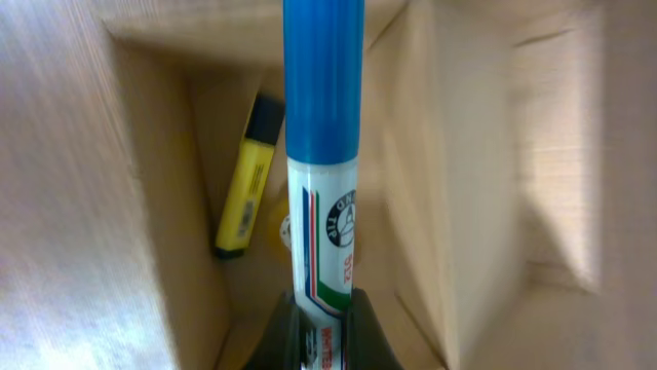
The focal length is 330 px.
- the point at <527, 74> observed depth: 23 centimeters
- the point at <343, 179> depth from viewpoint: 7 centimeters
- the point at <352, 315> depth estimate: 8 centimeters
